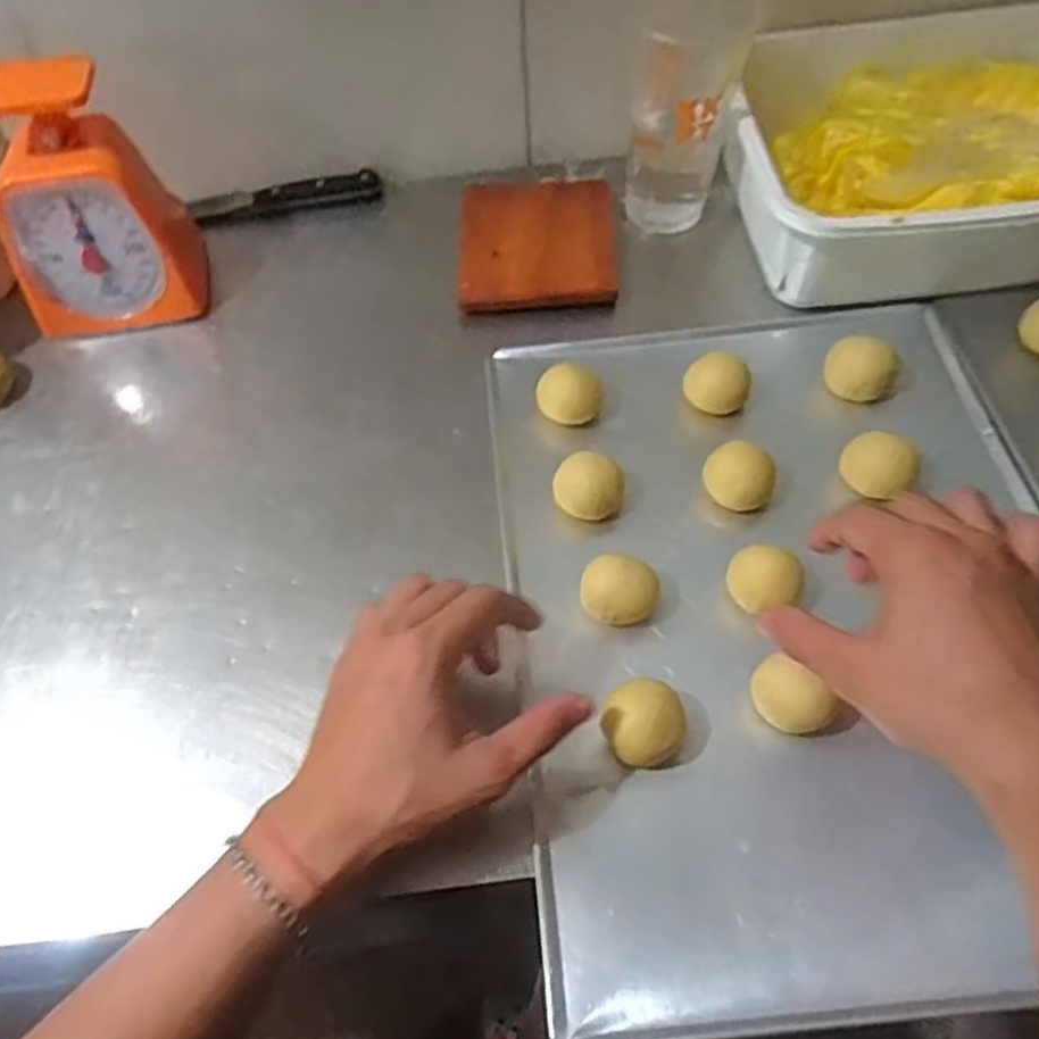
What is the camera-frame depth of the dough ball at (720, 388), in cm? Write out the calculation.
Edges: (681, 384), (751, 384)
Actual size across the view ≈ 4.7 cm
Size in pixels = 751 - 681 = 70 px
Focal length ≈ 820 px
Depth = focal length · actual size / size in pixels = 820 · 4.7 / 70 = 55.1 cm
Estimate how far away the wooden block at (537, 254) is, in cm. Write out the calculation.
Edges: (457, 250), (618, 251)
Actual size across the view ≈ 12.9 cm
Size in pixels = √((618 - 457)² + (251 - 250)²) = 161 px
Depth = focal length · actual size / size in pixels = 820 · 12.9 / 161 = 65.7 cm
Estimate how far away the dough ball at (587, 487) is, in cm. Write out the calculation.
Edges: (551, 487), (624, 487)
Actual size across the view ≈ 4.7 cm
Size in pixels = 624 - 551 = 73 px
Depth = focal length · actual size / size in pixels = 820 · 4.7 / 73 = 52.8 cm
